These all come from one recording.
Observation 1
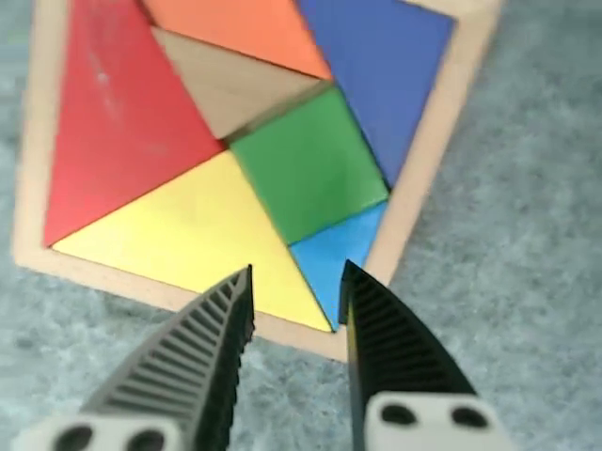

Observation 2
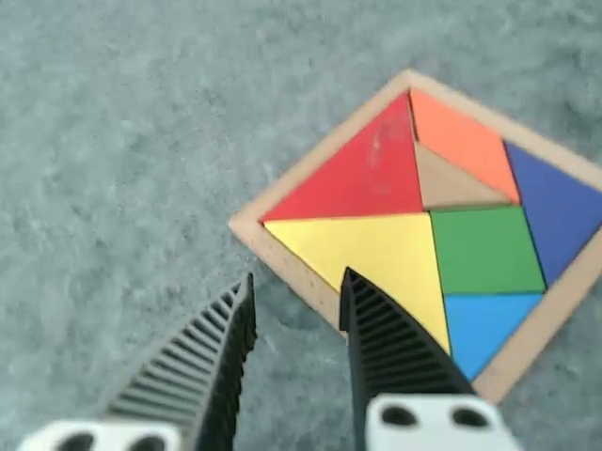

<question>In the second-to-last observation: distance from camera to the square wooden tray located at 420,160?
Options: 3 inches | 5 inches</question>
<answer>5 inches</answer>
